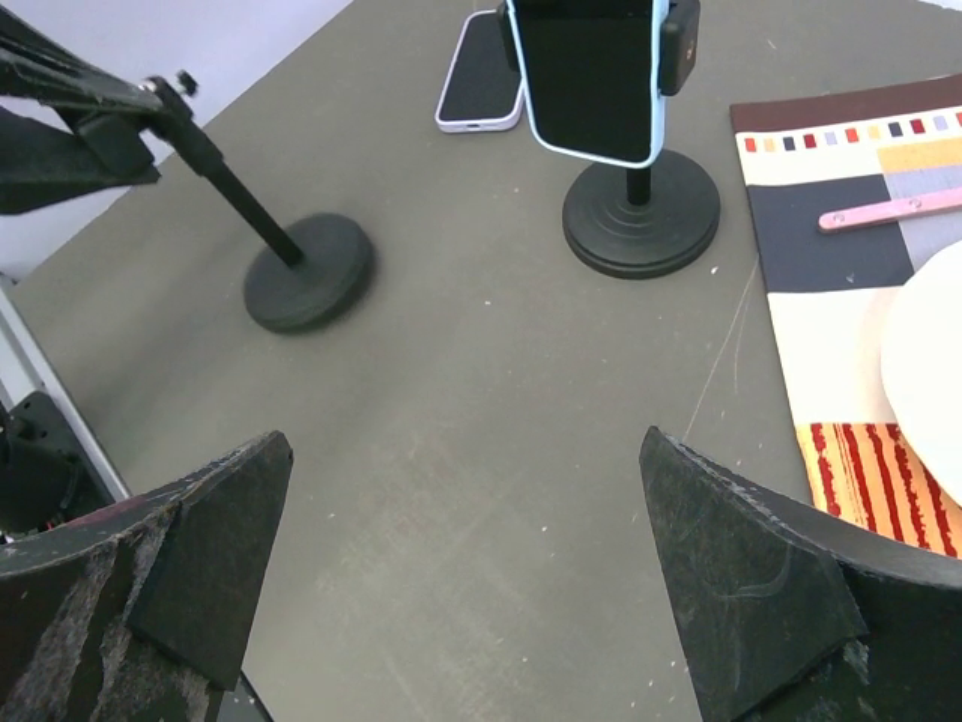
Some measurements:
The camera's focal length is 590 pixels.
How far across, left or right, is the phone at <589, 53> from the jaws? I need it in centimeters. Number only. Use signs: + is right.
+5.6

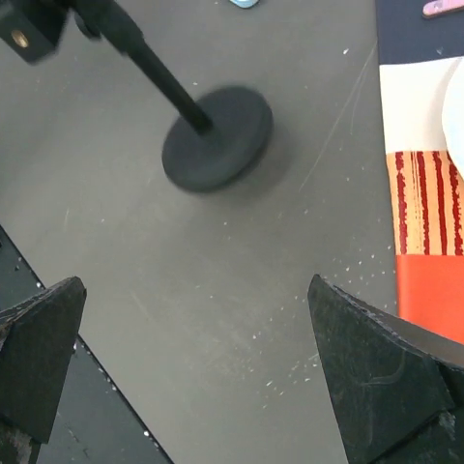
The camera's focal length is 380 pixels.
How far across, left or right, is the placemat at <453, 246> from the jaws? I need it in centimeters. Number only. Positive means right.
+20.6

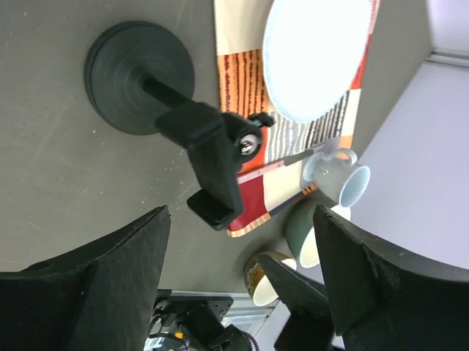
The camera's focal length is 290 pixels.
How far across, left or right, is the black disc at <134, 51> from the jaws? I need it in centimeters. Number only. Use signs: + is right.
-10.0

